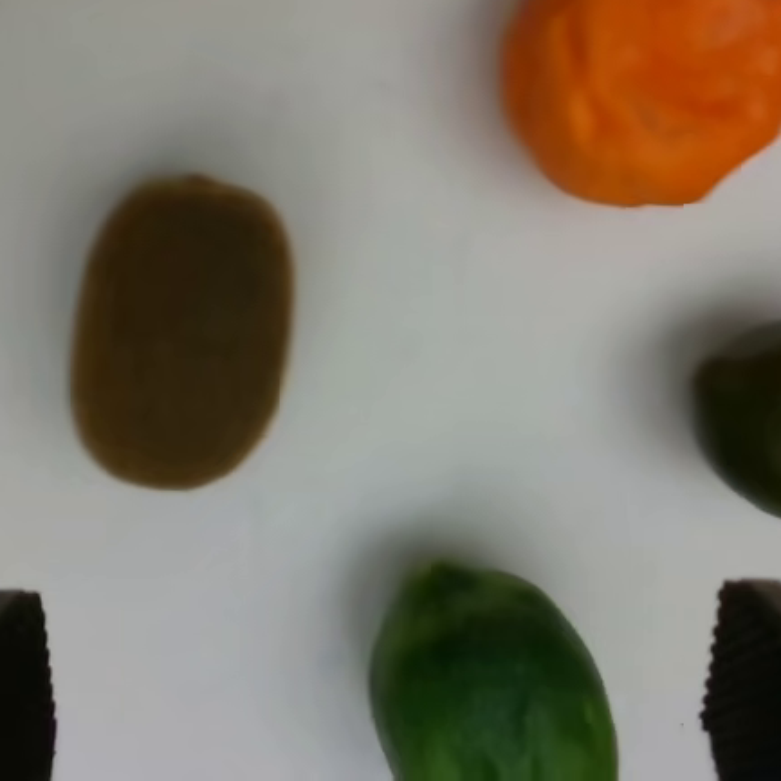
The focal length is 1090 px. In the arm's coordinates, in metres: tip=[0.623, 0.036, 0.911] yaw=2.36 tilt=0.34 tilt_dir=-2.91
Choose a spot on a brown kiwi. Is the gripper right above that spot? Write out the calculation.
Brown kiwi: at (186, 294)
Where the gripper would land: (257, 425)
Offset right in the picture ≈ -0.016 m
Offset up in the picture ≈ 0.030 m
Picture right, in the arm's axes = (cos(yaw), sin(yaw)) = (cos(2.36), sin(2.36)) = (-0.710, 0.704)
Picture up, in the arm's axes = (-sin(yaw), cos(yaw)) = (-0.704, -0.710)
Move = offset right · picture right + offset up · picture up = -0.016 · (-0.710, 0.704) + 0.030 · (-0.704, -0.710) = (-0.010, -0.033) m
New position = tip + move = (0.623, 0.036) + (-0.010, -0.033) = (0.613, 0.003) m
Distance to move = √((-0.010)² + (-0.033)²) = 0.034 m
Lined up (within 0.02 m)? 0.034 ≥ 0.02, so no
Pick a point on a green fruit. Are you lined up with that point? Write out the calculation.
Green fruit: at (487, 691)
Where the gripper would land: (257, 425)
Offset right in the picture ≈ 0.051 m
Offset up in the picture ≈ -0.062 m
Picture right, in the arm's axes = (cos(yaw), sin(yaw)) = (cos(2.36), sin(2.36)) = (-0.710, 0.704)
Picture up, in the arm's axes = (-sin(yaw), cos(yaw)) = (-0.704, -0.710)
Move = offset right · picture right + offset up · picture up = 0.051 · (-0.710, 0.704) + (-0.062) · (-0.704, -0.710) = (0.007, 0.080) m
New position = tip + move = (0.623, 0.036) + (0.007, 0.080) = (0.630, 0.116) m
Distance to move = √(0.007² + 0.080²) = 0.080 m
Lined up (within 0.02 m)? 0.080 ≥ 0.02, so no
